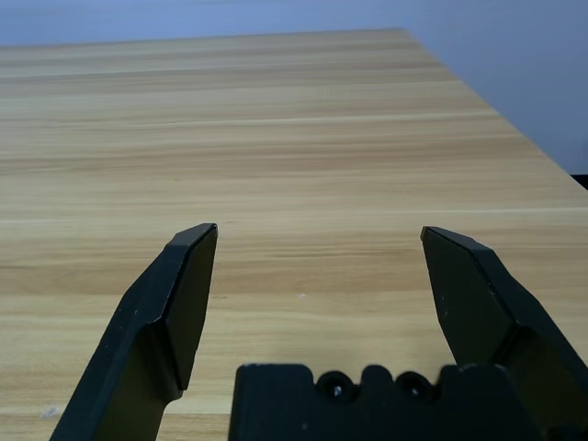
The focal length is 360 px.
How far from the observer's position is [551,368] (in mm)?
72

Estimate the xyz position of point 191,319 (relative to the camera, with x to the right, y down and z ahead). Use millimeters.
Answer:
(-27, 27, 99)

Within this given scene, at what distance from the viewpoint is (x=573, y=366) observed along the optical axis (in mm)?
69

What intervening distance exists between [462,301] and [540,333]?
25 mm

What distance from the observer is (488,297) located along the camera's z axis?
0.09 metres

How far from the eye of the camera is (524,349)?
3.14 inches

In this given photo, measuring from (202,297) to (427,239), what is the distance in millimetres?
77

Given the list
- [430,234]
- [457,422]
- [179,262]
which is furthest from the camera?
[430,234]

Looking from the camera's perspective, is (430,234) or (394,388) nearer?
(394,388)

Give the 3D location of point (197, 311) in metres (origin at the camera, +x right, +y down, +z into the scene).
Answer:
(-0.026, 0.027, 0.106)

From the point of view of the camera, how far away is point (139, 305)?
0.08 m

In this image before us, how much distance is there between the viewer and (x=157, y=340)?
0.08 meters

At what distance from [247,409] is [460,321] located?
7.1cm

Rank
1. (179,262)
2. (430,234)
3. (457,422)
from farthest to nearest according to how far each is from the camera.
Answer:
(430,234)
(179,262)
(457,422)

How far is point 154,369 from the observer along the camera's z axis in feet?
0.27

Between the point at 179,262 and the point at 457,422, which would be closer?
the point at 457,422

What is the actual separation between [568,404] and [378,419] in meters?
0.04

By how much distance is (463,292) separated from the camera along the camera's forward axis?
101mm

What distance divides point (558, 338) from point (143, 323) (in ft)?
0.28

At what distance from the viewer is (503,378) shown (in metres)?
0.06

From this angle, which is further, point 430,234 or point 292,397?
point 430,234

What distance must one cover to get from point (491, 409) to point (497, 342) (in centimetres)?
3.3

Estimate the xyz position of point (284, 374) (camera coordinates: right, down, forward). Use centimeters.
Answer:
(-0.1, 2.6, 6.1)
